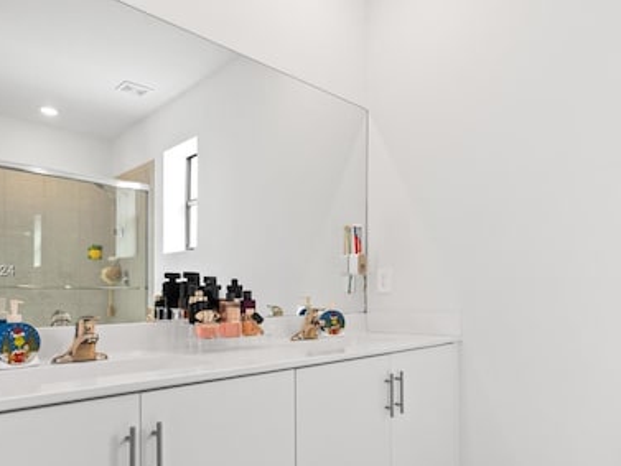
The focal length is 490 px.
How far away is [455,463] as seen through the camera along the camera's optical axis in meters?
1.86

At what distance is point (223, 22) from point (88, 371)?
52.5 inches

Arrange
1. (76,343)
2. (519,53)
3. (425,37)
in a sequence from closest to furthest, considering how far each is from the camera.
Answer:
(76,343) → (519,53) → (425,37)

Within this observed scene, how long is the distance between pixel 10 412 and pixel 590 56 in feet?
6.34

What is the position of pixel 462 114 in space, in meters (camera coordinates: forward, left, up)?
(2.04, -0.63, 0.49)

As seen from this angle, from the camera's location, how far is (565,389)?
1622 mm

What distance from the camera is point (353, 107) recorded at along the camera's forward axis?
2.41 m

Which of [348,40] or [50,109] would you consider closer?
[50,109]

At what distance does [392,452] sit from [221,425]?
2.39 ft

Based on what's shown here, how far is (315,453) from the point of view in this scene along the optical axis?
1.31m

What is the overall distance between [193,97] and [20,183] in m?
0.65

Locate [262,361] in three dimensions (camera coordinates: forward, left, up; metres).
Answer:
(1.27, 0.12, -0.34)

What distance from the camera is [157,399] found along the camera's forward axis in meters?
1.01

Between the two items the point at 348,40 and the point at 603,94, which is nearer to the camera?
the point at 603,94

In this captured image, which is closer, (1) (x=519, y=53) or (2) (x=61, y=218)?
(2) (x=61, y=218)

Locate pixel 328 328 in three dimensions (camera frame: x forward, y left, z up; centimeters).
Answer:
(200, -8, -40)

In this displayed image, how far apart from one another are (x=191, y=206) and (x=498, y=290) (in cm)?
118

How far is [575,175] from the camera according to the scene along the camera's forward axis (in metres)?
1.68

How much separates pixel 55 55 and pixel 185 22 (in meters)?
0.48

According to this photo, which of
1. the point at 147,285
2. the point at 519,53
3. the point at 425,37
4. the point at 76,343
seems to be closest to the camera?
the point at 76,343

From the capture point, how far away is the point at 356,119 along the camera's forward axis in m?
2.42

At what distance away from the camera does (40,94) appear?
146 cm

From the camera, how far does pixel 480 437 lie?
183 centimetres
